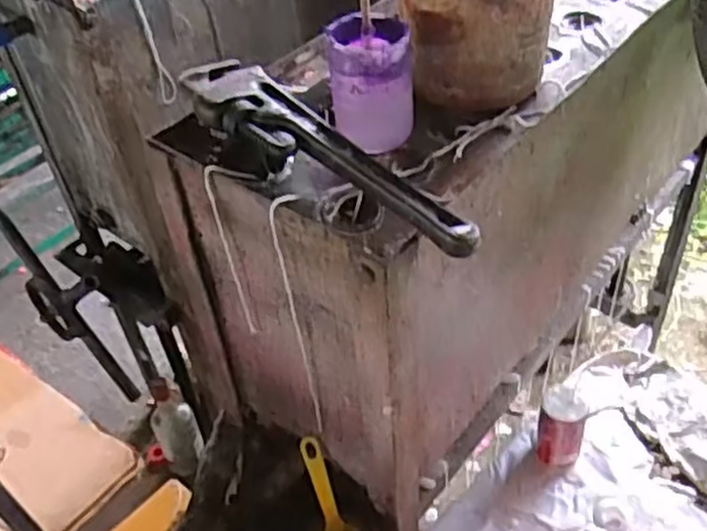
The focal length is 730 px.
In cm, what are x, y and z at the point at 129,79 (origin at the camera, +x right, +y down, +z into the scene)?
(-31.5, -26.1, 103.9)

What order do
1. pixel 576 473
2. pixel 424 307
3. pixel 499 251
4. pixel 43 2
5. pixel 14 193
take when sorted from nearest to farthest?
pixel 424 307
pixel 499 251
pixel 576 473
pixel 43 2
pixel 14 193

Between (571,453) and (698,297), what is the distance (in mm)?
1139

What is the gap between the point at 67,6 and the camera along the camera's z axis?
960mm

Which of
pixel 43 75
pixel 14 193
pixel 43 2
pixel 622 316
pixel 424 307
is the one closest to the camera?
pixel 424 307

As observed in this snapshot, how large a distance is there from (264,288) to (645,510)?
48.2 centimetres

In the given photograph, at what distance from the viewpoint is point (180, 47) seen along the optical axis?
1.08 meters

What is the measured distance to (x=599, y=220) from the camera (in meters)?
0.85

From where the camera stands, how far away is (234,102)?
23.43 inches

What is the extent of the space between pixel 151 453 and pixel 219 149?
1193 mm

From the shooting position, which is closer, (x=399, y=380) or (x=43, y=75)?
(x=399, y=380)

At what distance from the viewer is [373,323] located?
0.54m

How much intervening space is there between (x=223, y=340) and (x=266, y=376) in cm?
5.7

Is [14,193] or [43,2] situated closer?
[43,2]

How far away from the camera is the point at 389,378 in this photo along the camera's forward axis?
1.870 ft

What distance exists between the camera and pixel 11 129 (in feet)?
6.04

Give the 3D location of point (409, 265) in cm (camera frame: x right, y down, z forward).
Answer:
(3.8, 0.0, 50.5)

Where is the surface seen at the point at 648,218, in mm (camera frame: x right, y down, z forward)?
(421, -67, 1028)

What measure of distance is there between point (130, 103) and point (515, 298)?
2.068 ft

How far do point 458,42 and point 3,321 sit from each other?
1.76m

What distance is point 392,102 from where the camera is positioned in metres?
0.58

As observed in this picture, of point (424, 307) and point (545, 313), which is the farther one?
point (545, 313)

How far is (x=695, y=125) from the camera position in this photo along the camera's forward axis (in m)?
1.04
